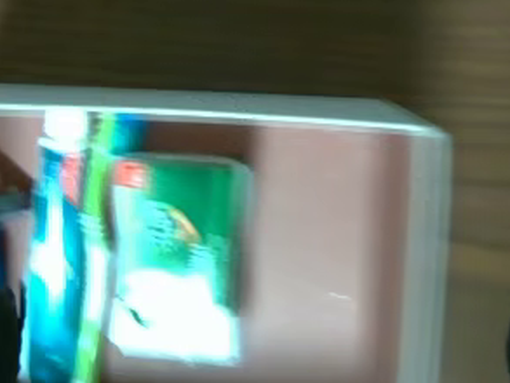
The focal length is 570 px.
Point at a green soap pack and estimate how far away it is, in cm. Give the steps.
Pixel: (181, 192)
Edges: (171, 358), (183, 156)
Apparent size = sqrt((183 - 171)^2 + (358 - 156)^2) = 202 px
Actual size: about 9.0 cm
Distance = focal length * actual size / apparent size = 570 * 9.0 / 202 = 25.4 cm
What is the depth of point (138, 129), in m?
0.253
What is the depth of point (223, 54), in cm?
25.5
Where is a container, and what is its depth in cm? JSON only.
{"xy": [331, 380], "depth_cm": 26.9}
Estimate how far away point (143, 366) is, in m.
0.274
